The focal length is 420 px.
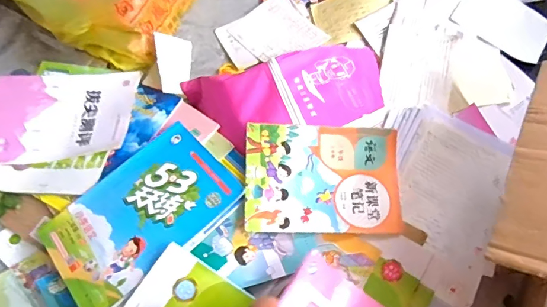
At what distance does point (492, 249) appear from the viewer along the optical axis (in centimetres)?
43.0

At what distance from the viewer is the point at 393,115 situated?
28.61 inches

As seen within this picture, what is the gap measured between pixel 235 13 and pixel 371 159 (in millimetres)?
495

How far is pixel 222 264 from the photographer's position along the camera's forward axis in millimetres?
633

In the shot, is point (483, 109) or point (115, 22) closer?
point (483, 109)

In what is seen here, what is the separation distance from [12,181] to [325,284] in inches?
24.12

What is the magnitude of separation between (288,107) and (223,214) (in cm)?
21.3

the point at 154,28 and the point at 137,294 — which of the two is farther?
the point at 154,28

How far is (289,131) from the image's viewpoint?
70.9 centimetres

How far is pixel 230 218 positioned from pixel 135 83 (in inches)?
15.37

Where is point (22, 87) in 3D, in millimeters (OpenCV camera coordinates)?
(-498, -130, 911)

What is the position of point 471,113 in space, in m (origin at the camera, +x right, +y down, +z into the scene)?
(0.391, -0.079, 0.789)

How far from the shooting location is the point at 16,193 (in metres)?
0.819

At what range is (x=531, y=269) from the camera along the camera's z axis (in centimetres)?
40.2

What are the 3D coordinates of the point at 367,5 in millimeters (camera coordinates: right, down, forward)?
(206, -320, 904)

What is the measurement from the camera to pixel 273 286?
0.629 metres

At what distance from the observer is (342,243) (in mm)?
649

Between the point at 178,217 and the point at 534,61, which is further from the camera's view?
the point at 534,61

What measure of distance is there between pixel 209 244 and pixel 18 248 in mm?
356

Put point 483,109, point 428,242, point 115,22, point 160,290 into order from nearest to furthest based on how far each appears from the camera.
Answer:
point 160,290 → point 428,242 → point 483,109 → point 115,22

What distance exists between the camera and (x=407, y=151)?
727mm

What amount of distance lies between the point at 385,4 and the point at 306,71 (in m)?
0.286

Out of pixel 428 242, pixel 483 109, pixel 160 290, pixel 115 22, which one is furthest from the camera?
pixel 115 22
